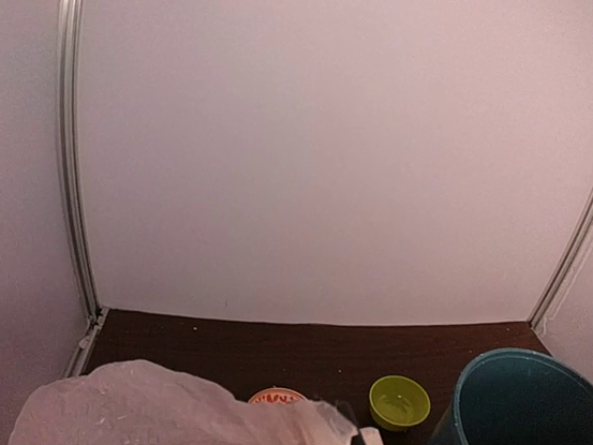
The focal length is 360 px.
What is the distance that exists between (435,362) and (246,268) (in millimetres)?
464

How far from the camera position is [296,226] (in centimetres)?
69.1

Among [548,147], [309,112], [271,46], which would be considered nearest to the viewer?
[271,46]

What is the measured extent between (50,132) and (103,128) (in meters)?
0.097

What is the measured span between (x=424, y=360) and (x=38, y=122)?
873 mm

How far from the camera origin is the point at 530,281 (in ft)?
2.735

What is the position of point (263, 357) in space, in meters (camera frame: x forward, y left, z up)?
(0.678, 0.068, -0.266)

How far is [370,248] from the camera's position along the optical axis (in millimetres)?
729

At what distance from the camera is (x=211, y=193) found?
2.117 ft

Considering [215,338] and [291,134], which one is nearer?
[291,134]

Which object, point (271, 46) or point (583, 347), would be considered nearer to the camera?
point (271, 46)

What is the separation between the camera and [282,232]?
0.694 meters

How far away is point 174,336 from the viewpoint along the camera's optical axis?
68.7cm

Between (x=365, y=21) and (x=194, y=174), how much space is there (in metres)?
0.395

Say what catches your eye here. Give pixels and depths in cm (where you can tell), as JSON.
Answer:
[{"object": "small red-patterned bowl", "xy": [277, 396]}, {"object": "bag", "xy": [153, 425]}, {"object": "lime-green bowl", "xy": [399, 401], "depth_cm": 59.7}]

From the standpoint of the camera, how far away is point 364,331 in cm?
78.8

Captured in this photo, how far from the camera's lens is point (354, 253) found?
73.2cm

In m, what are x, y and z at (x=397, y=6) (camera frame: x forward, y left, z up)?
(0.523, -0.165, 0.368)
